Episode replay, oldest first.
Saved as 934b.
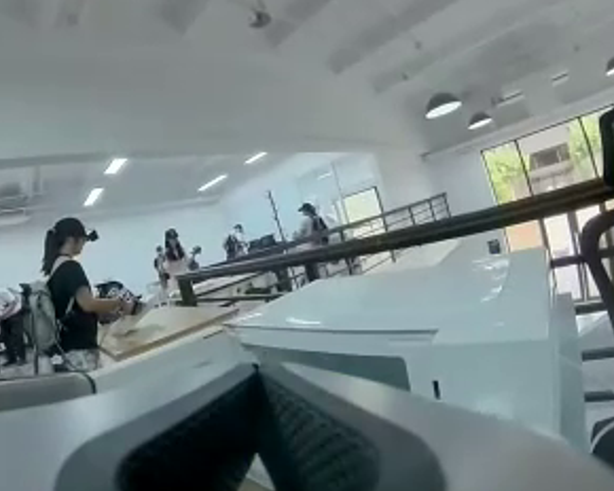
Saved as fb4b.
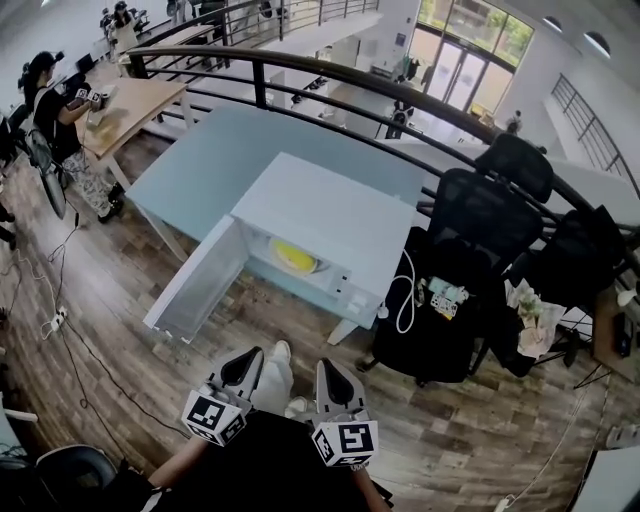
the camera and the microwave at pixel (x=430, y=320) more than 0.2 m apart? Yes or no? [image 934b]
yes
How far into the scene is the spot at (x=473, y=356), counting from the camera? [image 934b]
roughly 0.25 m
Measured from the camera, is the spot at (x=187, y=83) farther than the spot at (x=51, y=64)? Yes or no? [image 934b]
yes
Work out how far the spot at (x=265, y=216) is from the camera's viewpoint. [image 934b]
roughly 5.10 m
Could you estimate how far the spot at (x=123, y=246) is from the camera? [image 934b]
roughly 4.41 m
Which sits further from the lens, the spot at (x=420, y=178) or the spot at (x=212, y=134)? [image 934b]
the spot at (x=420, y=178)
